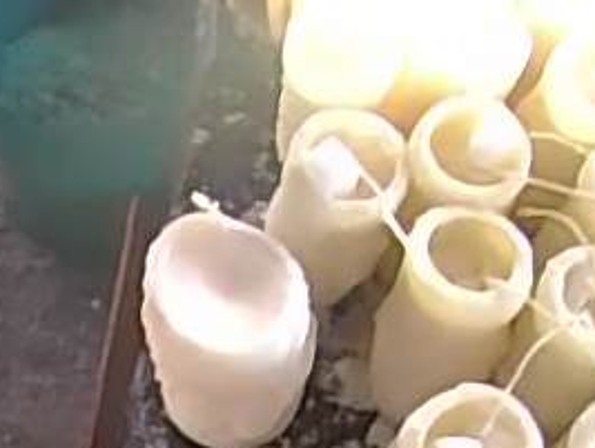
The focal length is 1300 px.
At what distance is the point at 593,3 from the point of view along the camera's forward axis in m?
0.680

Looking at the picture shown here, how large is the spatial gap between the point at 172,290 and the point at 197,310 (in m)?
0.013

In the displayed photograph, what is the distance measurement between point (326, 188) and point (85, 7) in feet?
2.651

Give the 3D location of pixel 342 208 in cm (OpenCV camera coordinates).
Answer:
(1.8, -0.6, 51.9)

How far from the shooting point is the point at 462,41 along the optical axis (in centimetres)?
63.1

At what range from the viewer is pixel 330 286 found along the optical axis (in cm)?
58.7

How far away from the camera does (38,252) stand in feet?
4.391

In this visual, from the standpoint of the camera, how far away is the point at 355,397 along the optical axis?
58.9 cm

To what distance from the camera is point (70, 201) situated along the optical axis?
131.2cm

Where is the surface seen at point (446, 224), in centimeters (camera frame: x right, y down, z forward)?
(6.0, 0.0, 51.9)

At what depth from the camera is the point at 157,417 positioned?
1.896 ft

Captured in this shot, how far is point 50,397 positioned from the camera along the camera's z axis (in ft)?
4.147

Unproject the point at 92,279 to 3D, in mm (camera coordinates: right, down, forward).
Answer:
(-207, 56, 1315)

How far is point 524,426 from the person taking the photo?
0.475 m

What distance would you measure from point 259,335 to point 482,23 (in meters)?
0.219
